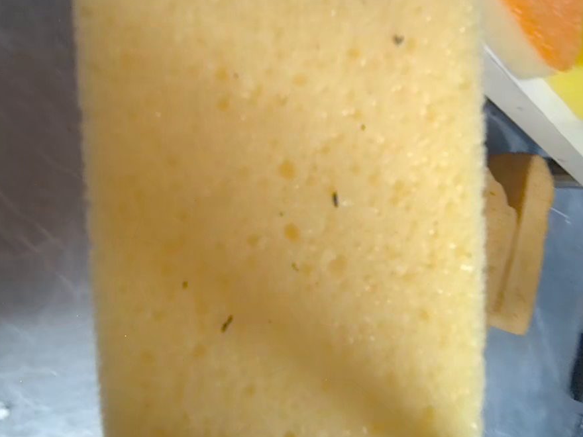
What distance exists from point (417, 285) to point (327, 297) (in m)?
0.02

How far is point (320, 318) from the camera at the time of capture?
7.6 centimetres

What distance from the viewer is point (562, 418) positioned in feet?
1.69

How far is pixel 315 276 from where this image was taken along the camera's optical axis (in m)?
0.08

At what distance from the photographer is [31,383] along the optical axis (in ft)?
0.43

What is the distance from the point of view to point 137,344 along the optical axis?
0.242 ft

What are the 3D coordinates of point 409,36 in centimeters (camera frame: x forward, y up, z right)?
(7.5, 2.9, 2.0)

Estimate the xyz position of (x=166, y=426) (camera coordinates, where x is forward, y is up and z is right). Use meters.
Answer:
(0.075, -0.033, -0.021)

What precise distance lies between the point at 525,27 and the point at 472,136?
0.10 metres

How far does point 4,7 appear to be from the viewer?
12.0 cm

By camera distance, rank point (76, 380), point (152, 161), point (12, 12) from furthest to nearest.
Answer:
point (76, 380)
point (12, 12)
point (152, 161)

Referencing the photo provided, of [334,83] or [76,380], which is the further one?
[76,380]

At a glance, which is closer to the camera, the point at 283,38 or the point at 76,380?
the point at 283,38

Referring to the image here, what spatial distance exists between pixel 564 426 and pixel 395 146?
59.9 cm

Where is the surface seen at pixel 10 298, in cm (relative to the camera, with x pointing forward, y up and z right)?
(12.6, -2.1, -7.9)

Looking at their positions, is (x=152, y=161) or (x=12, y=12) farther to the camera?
(x=12, y=12)

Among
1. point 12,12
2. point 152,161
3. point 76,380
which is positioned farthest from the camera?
point 76,380

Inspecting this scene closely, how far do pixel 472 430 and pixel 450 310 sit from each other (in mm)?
22

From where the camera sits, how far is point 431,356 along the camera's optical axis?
0.08 meters

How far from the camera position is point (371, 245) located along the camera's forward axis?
7.6cm

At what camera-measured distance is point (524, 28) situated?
149 millimetres

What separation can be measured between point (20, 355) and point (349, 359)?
0.341ft

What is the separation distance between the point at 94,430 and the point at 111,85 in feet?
0.39
